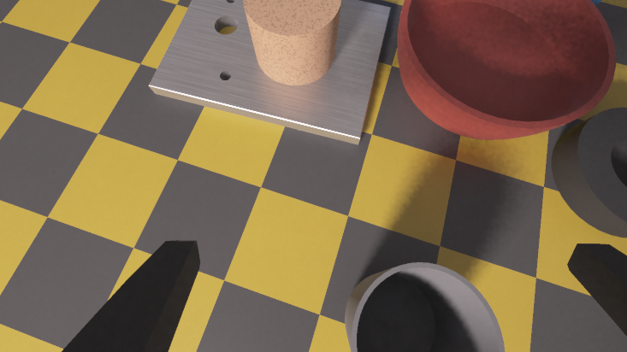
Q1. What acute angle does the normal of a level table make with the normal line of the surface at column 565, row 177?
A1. 90 deg

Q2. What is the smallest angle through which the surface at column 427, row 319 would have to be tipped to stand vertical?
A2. 90 deg

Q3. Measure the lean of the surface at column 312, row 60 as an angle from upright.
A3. 0 deg

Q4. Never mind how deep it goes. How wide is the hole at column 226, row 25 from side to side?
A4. 0.014 m

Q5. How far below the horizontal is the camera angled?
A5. 75 deg

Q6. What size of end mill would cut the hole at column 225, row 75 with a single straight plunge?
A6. 0.006 m

